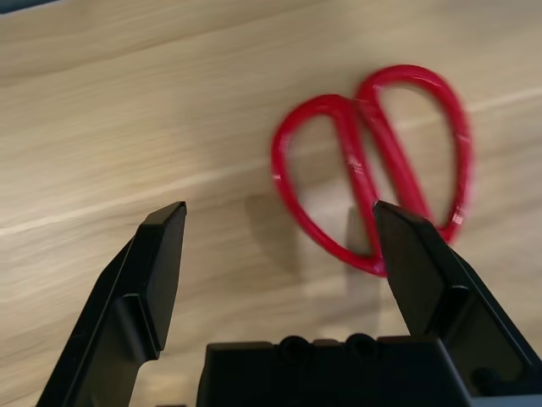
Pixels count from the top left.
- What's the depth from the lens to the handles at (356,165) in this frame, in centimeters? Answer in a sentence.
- From where the picture was taken, the handles at (356,165) are about 14.7 centimeters away.
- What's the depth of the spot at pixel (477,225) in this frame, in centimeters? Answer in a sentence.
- From where the picture was taken, the spot at pixel (477,225) is about 14.8 centimeters away.
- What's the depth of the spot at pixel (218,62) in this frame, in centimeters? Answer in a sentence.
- From where the picture was taken, the spot at pixel (218,62) is about 15.6 centimeters away.
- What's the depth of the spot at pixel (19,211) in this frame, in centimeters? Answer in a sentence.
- From where the picture was taken, the spot at pixel (19,211) is about 15.9 centimeters away.
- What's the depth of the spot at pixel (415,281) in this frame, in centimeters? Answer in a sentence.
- From where the picture was taken, the spot at pixel (415,281) is about 9.7 centimeters away.
